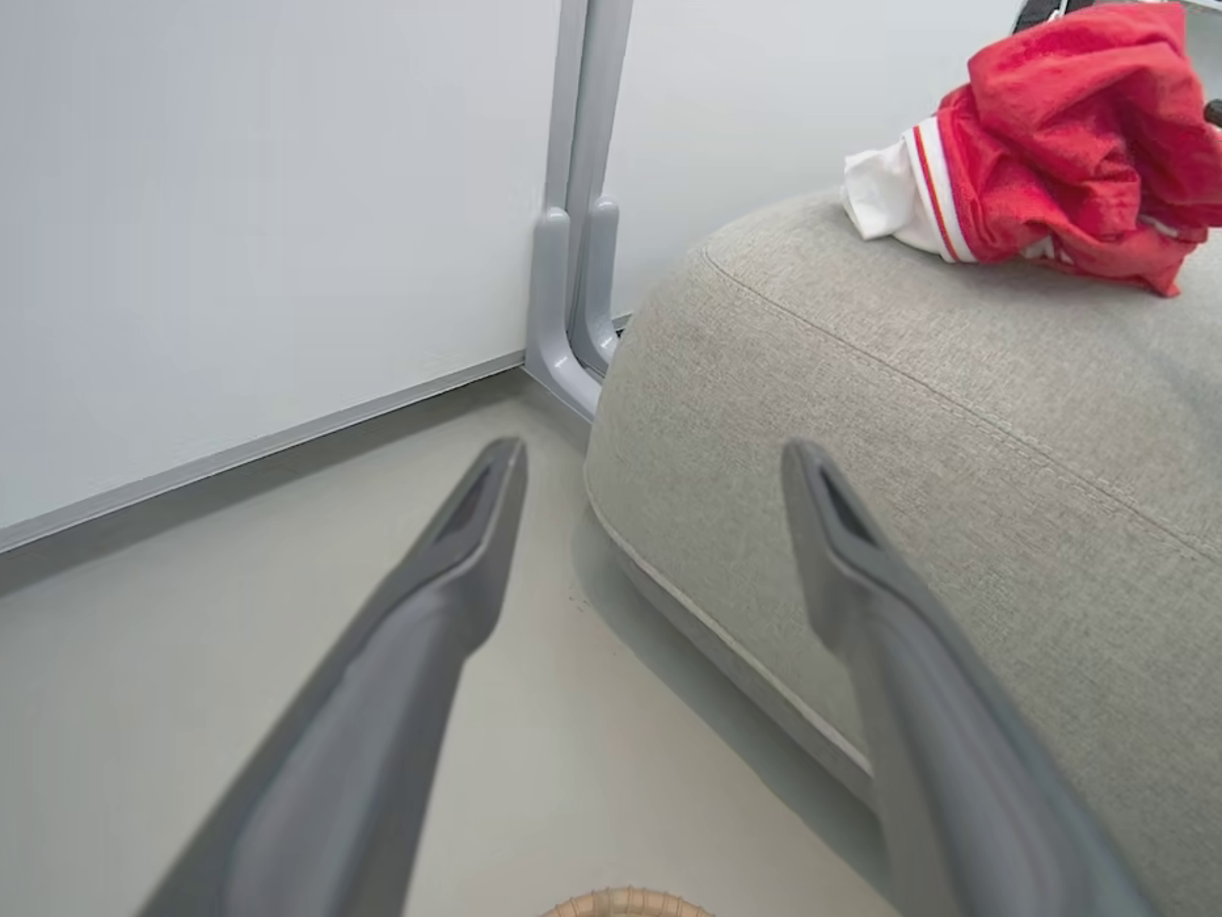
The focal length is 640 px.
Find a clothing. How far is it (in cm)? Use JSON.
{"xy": [1066, 131], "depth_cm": 31.7}
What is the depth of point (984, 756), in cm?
6.8
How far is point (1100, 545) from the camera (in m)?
0.284
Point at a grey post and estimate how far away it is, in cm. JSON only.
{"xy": [584, 236], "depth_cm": 68.9}
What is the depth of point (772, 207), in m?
0.456
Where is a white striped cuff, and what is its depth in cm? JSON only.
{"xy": [898, 189], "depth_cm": 38.2}
